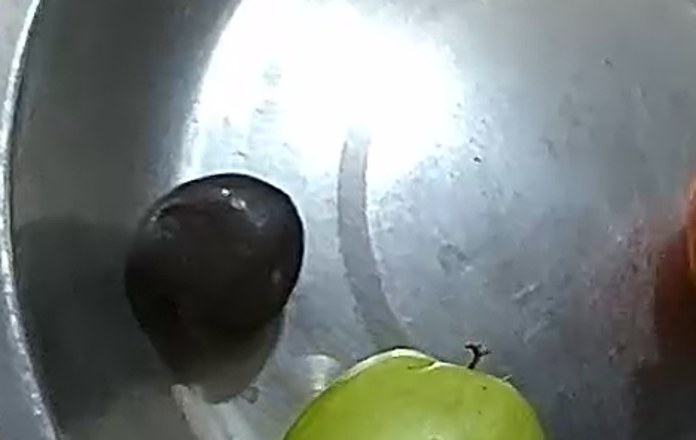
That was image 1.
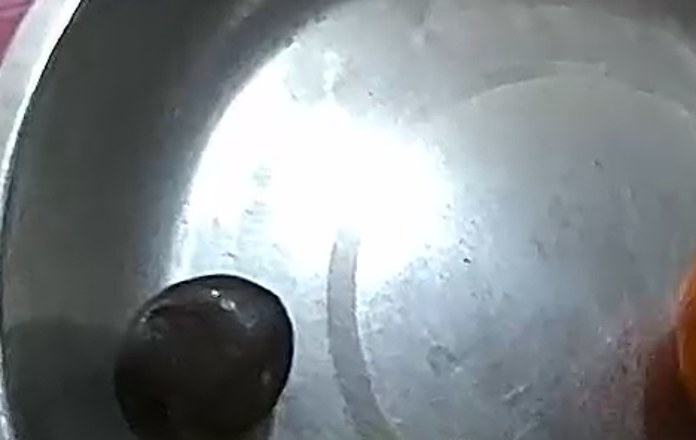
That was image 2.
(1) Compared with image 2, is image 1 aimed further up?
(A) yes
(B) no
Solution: (B)
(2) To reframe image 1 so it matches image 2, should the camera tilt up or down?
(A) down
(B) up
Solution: (B)
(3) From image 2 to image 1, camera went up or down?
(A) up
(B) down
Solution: (B)
